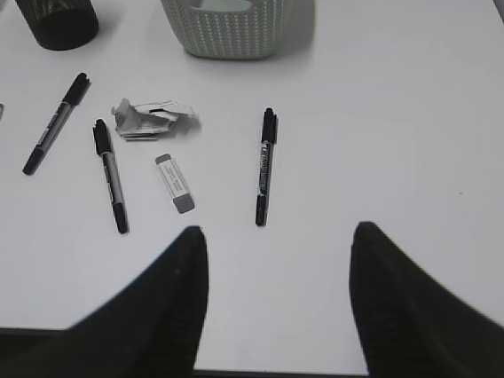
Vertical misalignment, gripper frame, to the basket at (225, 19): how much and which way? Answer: Up 2.3 centimeters
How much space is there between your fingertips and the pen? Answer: About 29.2 centimeters
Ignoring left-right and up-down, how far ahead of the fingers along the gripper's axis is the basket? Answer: About 38.6 centimeters
